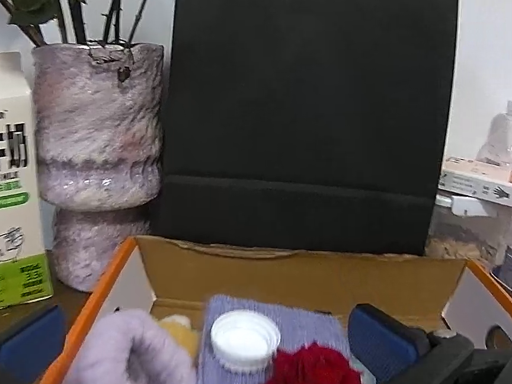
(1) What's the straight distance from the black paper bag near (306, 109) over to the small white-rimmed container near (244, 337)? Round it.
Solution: Looks like 8 inches.
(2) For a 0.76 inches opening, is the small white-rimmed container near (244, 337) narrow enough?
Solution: no
